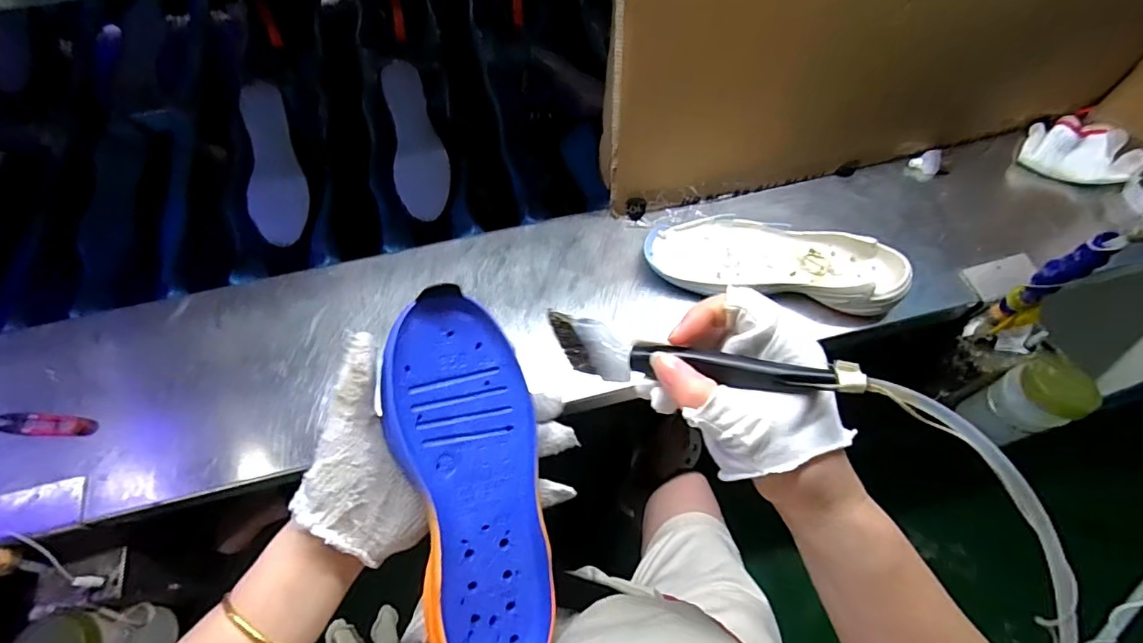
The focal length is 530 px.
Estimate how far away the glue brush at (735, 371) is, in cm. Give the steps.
Opposite edges: (553, 334), (867, 390)
Physical size parallel to the image plane ≈ 16.7 cm
Size in the image = √((867 − 553)² + (390 − 334)²) = 319 px
Depth = focal length × physical size / size in the image = 530 × 16.7 / 319 = 27.7 cm
